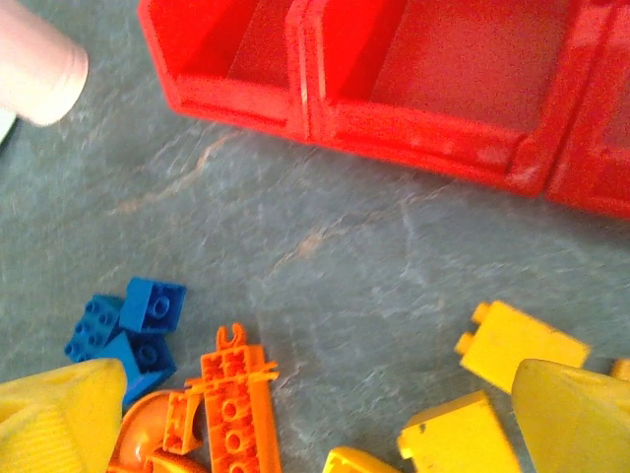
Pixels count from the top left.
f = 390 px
If this photo were placed immediately to the right of another photo, would the yellow bricks @ (522, 345) be closer to the join than to this photo's outer edge?

No.

Trimming a strip off just one side edge, which side, right or left, would you crop to cut out the blue bricks @ (147, 310) but keep the yellow bricks @ (522, 345)?

Left.

Would cropping away the left half of the photo leave the blue bricks @ (147, 310) in it?

No.

